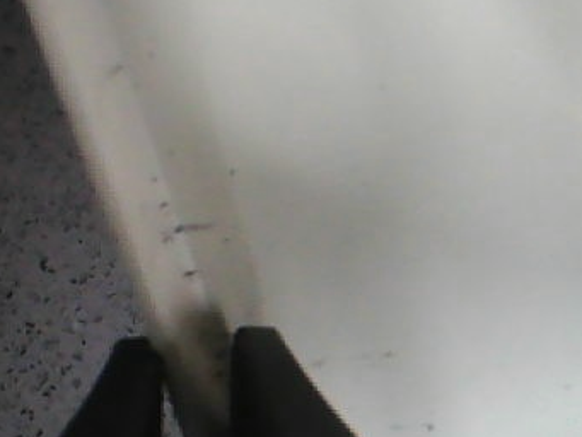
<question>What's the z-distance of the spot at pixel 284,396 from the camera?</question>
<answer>~9.7 cm</answer>
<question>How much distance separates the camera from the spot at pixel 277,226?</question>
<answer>~12.9 cm</answer>
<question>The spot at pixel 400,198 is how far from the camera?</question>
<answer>~13.0 cm</answer>
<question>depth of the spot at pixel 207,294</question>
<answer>~12.9 cm</answer>
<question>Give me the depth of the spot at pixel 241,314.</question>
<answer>~13.0 cm</answer>
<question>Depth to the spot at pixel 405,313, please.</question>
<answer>~13.3 cm</answer>
